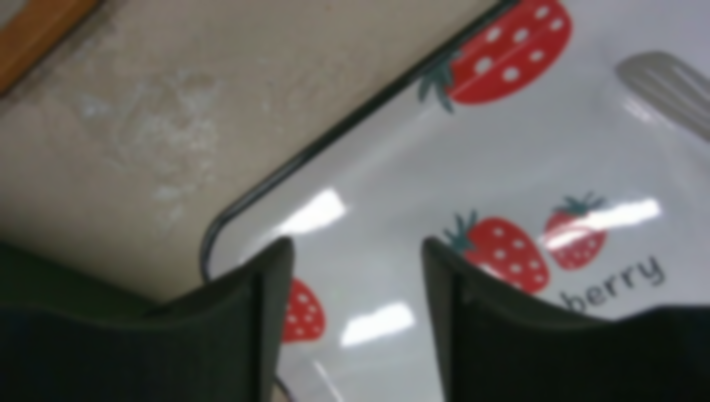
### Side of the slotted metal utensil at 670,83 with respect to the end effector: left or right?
right

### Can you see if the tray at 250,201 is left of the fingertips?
yep

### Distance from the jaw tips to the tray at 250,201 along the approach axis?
about 63 mm

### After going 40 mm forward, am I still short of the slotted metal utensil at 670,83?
yep

